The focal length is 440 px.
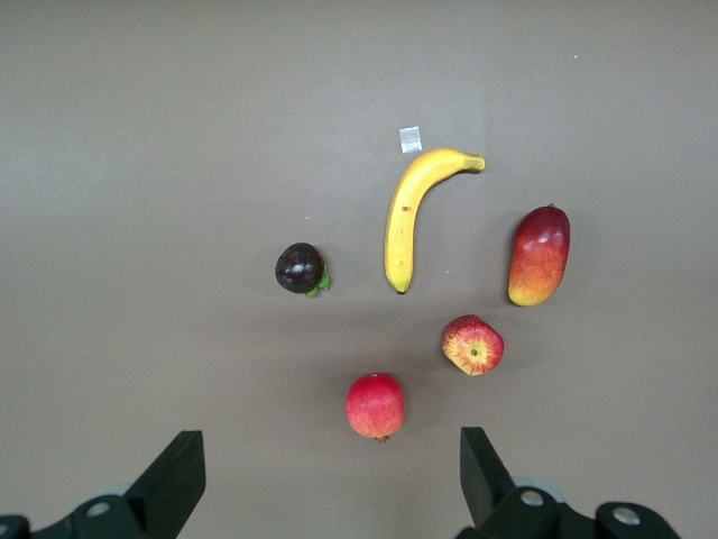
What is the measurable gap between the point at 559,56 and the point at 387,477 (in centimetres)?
58.5

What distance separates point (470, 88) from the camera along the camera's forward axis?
20.60 inches

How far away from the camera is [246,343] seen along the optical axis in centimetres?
59.5

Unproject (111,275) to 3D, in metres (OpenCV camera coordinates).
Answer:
(-0.346, 0.002, 0.596)

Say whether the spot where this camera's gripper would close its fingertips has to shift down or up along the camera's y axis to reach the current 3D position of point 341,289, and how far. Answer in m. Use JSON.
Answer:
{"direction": "up", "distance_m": 0.043}

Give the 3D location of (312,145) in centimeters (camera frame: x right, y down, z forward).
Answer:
(-6.3, -16.3, 54.9)

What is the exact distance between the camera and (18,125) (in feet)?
1.889

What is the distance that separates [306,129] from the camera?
54.6 centimetres

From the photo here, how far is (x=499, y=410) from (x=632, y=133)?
38.2 cm

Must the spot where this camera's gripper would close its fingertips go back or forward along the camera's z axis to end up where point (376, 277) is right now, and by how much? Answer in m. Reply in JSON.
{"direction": "forward", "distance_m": 0.402}

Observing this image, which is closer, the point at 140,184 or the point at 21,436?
the point at 140,184

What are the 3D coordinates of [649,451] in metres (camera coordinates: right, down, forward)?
(0.379, 0.235, 0.569)

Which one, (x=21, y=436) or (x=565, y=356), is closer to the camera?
(x=565, y=356)

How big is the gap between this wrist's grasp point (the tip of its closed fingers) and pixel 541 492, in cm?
8.1

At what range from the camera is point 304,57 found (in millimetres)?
534

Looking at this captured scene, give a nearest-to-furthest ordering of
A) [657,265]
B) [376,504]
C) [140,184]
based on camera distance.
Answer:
1. [657,265]
2. [140,184]
3. [376,504]

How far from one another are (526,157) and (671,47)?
0.199 m

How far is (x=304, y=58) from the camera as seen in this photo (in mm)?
534

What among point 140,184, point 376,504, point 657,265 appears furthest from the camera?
point 376,504

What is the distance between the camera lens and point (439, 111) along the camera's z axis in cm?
53.0

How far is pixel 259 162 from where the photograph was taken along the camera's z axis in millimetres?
557

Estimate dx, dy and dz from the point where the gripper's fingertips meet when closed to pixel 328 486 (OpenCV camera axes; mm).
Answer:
(-39, 240, 452)

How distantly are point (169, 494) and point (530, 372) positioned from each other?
525 millimetres

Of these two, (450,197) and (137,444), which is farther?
(137,444)

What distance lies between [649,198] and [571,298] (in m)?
0.150

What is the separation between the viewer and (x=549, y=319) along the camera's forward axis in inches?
21.85

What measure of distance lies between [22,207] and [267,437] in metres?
0.464
